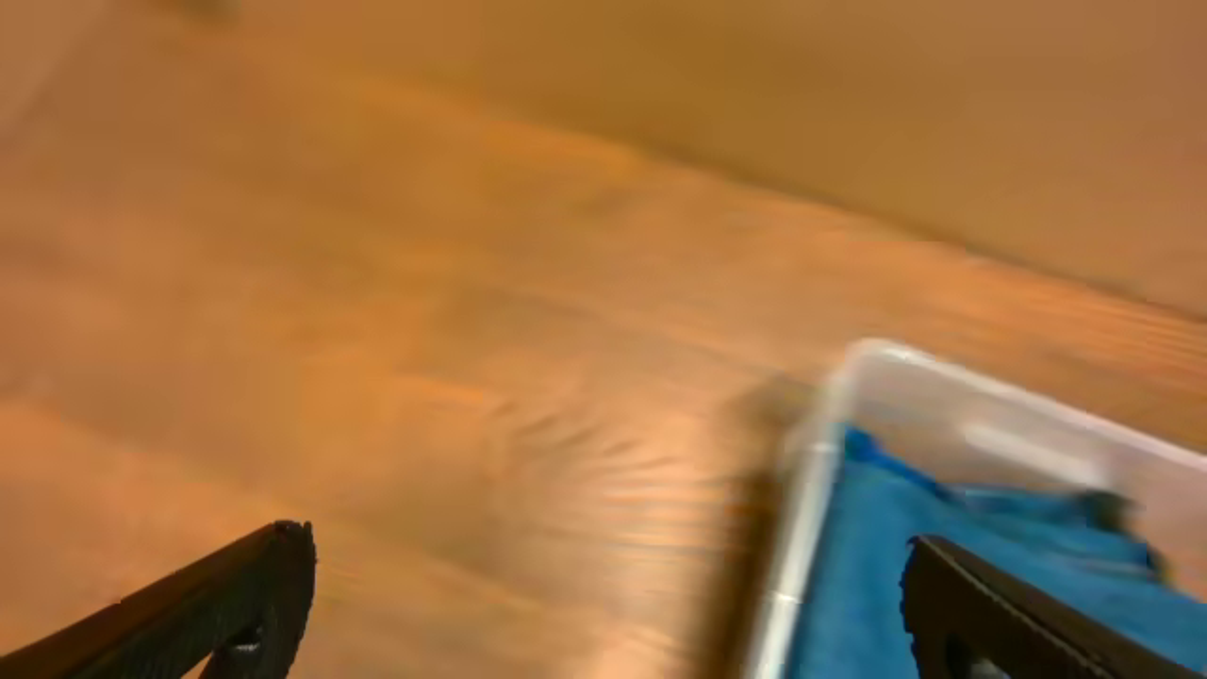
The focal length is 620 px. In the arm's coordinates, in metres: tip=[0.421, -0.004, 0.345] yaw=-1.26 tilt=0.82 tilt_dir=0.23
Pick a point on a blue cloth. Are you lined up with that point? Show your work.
Blue cloth: pixel (1032, 534)
Going straight down, the gripper lands at: (559, 567)
Gap right in the picture ≈ 0.273 m
Gap up in the picture ≈ 0.018 m
Picture right, in the arm's axes = (cos(yaw), sin(yaw)) = (cos(-1.26), sin(-1.26)) = (0.306, -0.952)
Picture up, in the arm's axes = (-sin(yaw), cos(yaw)) = (0.952, 0.306)
Move = gap right × picture right + gap up × picture up = 0.273 × (0.306, -0.952) + 0.018 × (0.952, 0.306) = (0.101, -0.254) m
New position = tip + move = (0.421, -0.004) + (0.101, -0.254) = (0.522, -0.258) m
Length of the move = √(0.101² + (-0.254)²) = 0.273 m
Lined up (within 0.02 m)? 0.273 ≥ 0.02, so no
